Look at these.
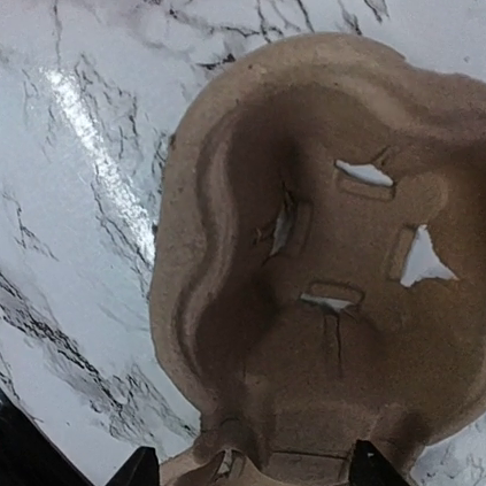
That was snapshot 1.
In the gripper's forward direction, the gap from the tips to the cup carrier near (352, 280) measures 2.2 in.
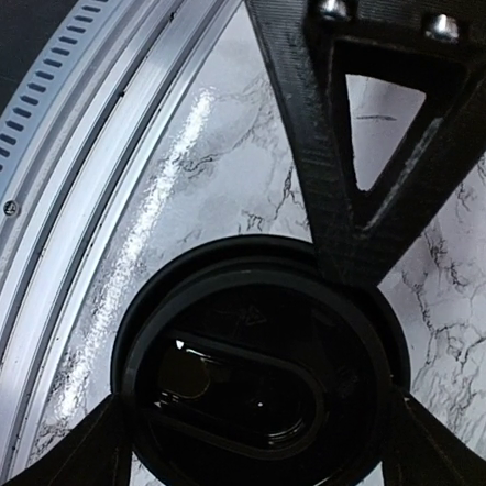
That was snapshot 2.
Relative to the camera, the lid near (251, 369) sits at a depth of 3.6 in.
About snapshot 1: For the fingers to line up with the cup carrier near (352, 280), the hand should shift 1.3 in to the right.
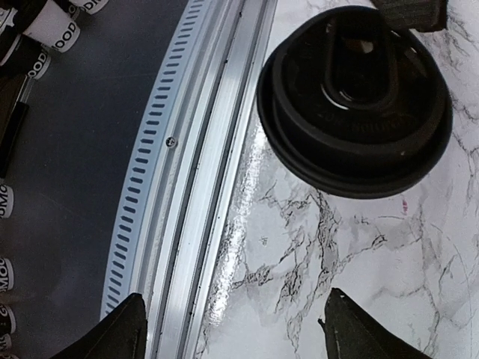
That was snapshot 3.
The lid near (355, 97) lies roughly 3.7 in from the fingertips.
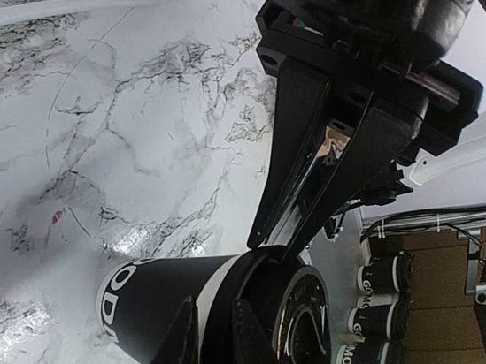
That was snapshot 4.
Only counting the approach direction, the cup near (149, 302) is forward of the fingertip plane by 1.0 in.
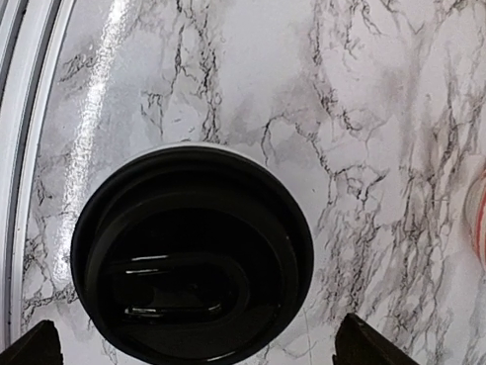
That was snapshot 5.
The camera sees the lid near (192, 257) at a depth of 4.0 in.
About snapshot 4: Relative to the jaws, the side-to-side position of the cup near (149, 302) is 1.2 in to the left.
